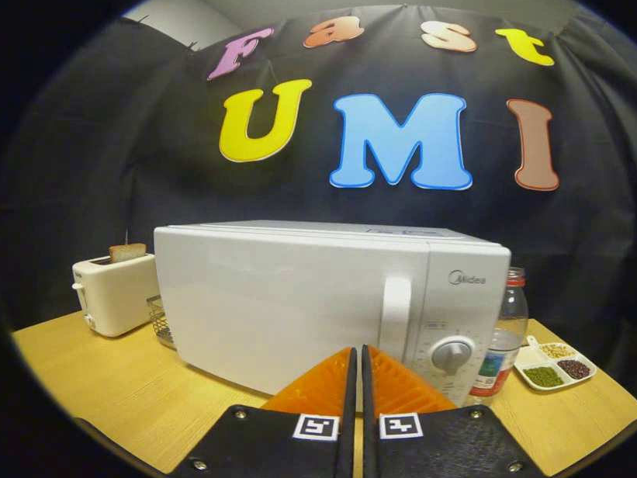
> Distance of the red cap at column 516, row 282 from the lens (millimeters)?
191 millimeters
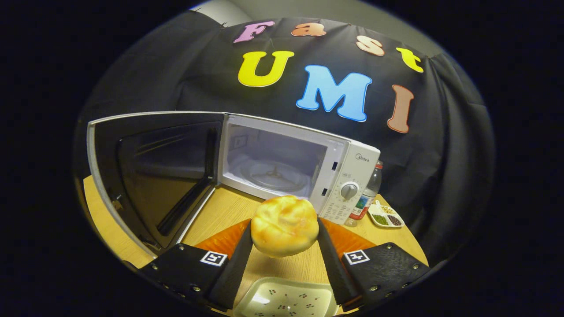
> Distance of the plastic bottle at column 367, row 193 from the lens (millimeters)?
305 millimeters
